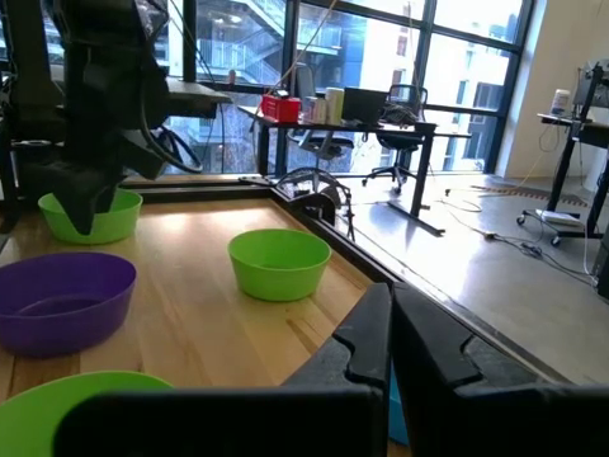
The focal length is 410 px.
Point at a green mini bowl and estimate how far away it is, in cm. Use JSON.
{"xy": [279, 258], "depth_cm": 52.6}
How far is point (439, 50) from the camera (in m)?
4.515
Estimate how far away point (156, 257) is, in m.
0.519
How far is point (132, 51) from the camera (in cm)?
38.5
